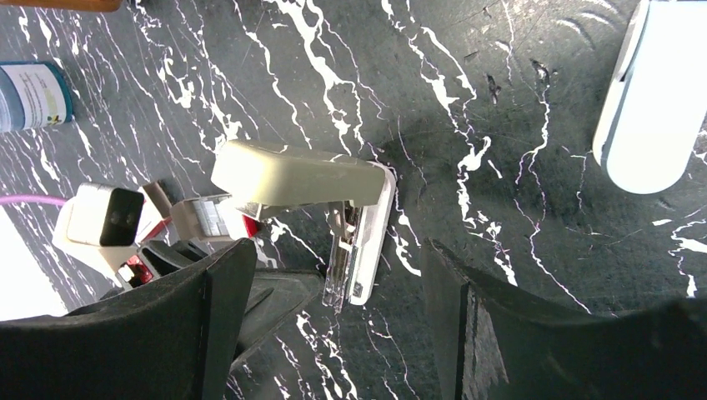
[request] Report the depth value at the point at (x=153, y=188). Give it in inches. Leave out the unit.
[reply] 13.5
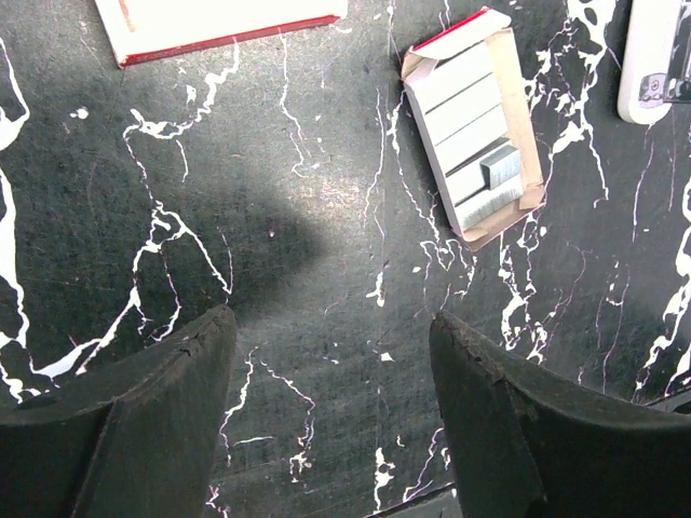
[request] Report the depth value at the point at (x=569, y=451). Give it in inches. Leave out the unit.
[reply] 2.4
